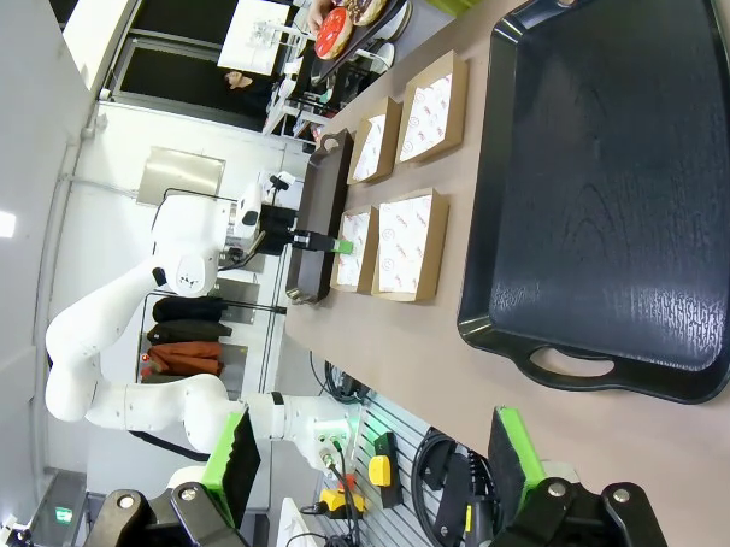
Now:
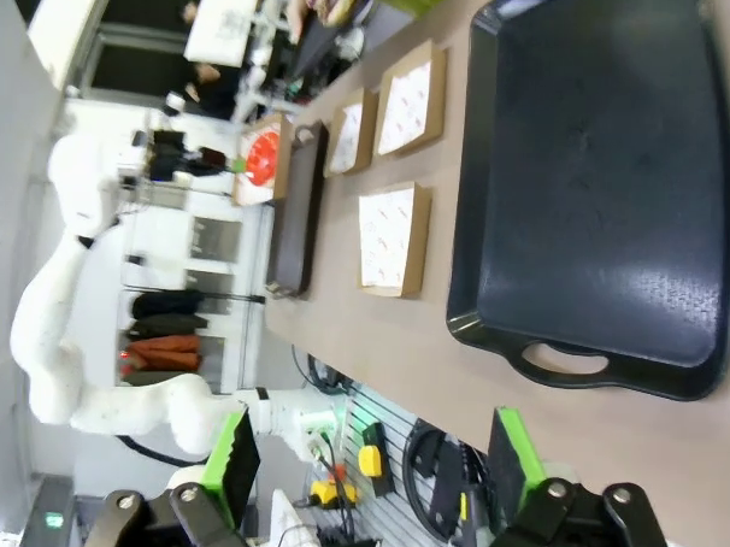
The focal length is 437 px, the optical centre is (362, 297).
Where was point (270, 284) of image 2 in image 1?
[291, 291]
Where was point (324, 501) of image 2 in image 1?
[332, 509]
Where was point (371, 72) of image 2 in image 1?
[396, 83]
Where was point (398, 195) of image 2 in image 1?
[417, 202]
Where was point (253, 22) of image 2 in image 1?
[285, 32]
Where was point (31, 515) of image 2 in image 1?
[41, 507]
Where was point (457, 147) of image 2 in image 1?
[475, 155]
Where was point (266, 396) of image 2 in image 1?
[281, 402]
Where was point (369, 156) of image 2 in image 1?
[391, 164]
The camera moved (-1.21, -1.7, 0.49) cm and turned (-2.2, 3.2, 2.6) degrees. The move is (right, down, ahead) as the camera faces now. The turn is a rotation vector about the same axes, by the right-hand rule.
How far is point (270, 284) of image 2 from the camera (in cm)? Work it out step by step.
Match in image 1: (291, 291)
Lens distortion: small
With the camera's turn undone = (291, 291) rotated by (2.2, -3.2, -2.6) degrees = (265, 278)
Parallax in y = 278 - 284 = -6 px, too small to triangulate
Depth ≈ 109.1 cm
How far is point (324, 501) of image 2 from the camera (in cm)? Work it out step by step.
Match in image 1: (332, 509)
Lens distortion: too large to triangulate
Depth ≈ 90.5 cm
